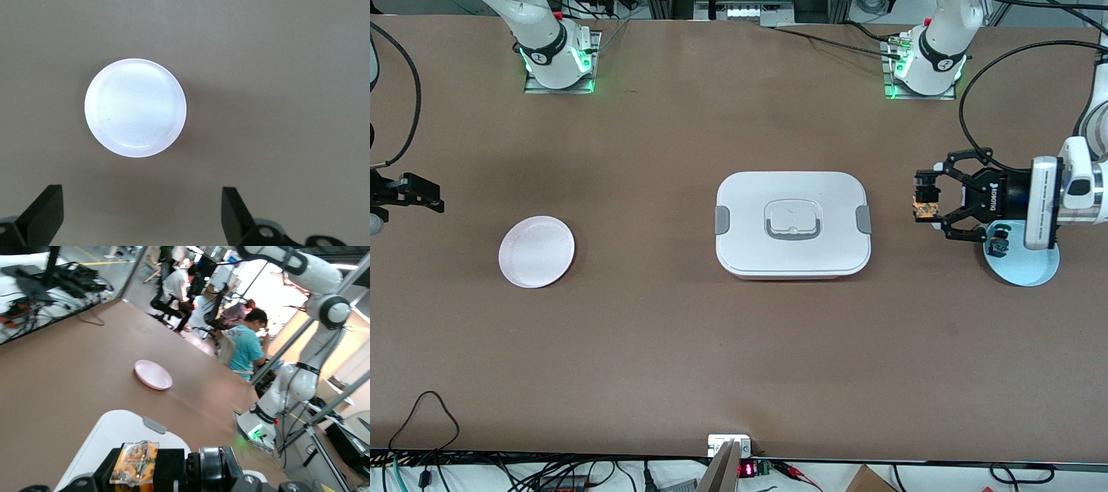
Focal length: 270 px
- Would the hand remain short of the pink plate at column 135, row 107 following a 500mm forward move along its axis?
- no
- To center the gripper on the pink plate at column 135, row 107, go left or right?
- left
